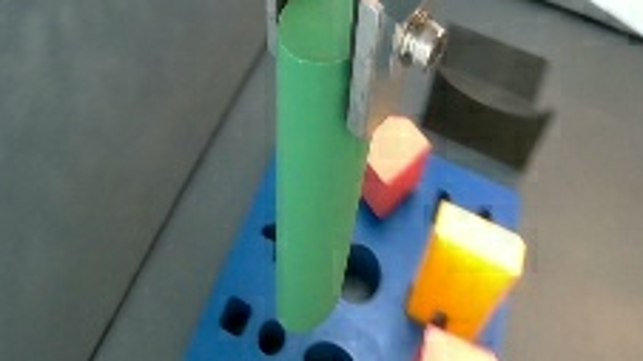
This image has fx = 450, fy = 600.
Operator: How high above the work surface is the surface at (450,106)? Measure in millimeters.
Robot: 38 millimeters
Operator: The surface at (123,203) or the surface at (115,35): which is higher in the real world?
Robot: the surface at (115,35)
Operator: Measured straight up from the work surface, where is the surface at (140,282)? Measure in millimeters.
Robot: 0 millimeters
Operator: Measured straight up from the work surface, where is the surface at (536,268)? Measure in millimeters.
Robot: 0 millimeters
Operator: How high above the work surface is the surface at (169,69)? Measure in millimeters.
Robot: 59 millimeters
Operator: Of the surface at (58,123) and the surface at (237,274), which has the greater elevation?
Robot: the surface at (58,123)
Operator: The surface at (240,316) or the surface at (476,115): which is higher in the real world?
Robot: the surface at (476,115)
